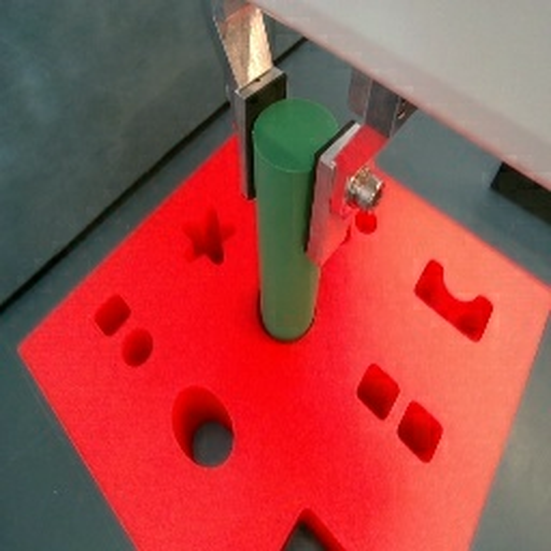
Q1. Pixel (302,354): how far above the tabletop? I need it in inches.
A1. 2.0

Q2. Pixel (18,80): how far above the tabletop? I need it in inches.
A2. 3.0

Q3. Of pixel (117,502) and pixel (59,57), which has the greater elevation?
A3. pixel (59,57)

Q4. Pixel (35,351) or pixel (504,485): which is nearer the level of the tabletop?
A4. pixel (504,485)

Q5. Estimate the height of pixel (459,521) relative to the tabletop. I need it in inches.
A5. 2.0

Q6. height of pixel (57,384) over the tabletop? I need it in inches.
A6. 2.0

